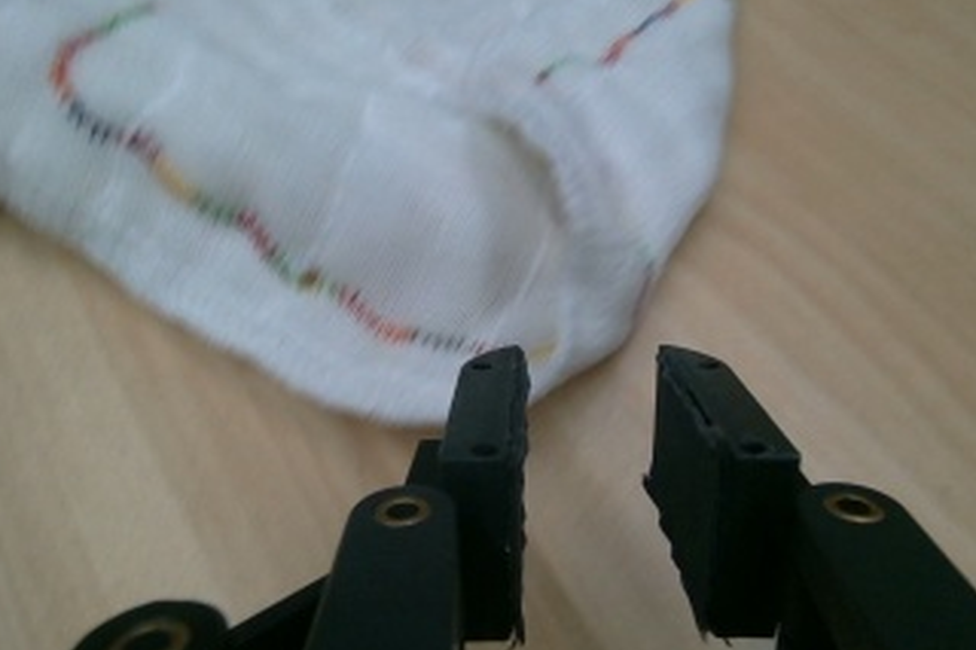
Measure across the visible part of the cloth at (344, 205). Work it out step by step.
Real size ≈ 17.5 cm
Endpoints: (7, 205), (696, 205)
Size in pixels = 696 - 7 = 689 px
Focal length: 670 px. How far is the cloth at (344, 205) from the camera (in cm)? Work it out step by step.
Depth = focal length * real size / size in pixels = 670 * 17.5 / 689 = 17.0 cm
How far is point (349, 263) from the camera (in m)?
0.158
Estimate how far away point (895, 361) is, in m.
0.168
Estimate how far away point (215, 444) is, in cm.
14.3
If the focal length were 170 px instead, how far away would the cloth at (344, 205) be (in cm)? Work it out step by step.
Depth = focal length * real size / size in pixels = 170 * 17.5 / 689 = 4.3 cm
